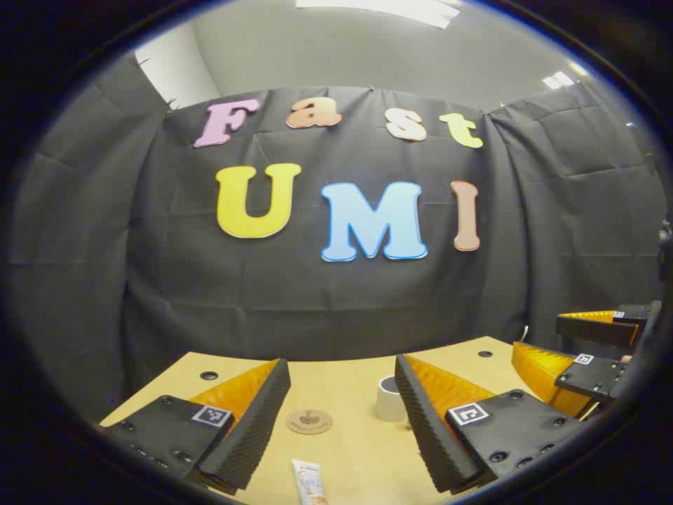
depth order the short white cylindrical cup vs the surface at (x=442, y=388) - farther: short white cylindrical cup
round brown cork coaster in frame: Yes
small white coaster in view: No
